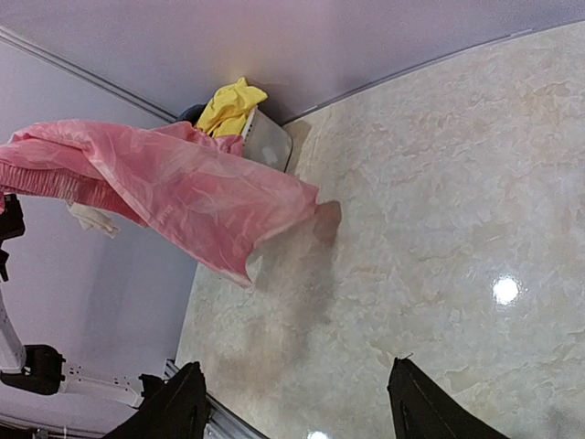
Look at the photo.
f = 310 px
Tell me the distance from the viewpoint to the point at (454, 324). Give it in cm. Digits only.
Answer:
32.8
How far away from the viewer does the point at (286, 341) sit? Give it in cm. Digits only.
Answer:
52.4
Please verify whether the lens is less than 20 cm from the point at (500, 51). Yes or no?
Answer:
No
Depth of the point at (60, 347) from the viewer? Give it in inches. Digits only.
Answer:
24.8
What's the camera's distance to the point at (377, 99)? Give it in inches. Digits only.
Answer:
22.3
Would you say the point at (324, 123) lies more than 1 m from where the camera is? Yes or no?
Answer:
No
